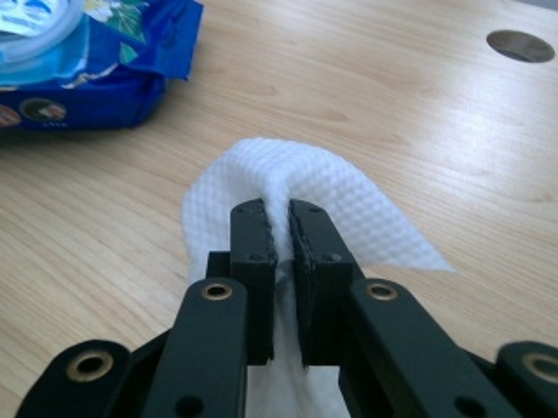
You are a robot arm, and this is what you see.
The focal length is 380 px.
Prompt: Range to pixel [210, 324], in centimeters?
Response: 6 centimeters

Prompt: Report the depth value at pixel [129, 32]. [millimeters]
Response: 230 millimeters

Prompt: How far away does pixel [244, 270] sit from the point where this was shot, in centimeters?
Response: 8 centimeters

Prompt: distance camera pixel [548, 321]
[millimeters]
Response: 170 millimeters

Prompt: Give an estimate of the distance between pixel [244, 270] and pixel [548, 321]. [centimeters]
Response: 16 centimeters

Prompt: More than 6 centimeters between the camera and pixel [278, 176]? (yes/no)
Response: yes

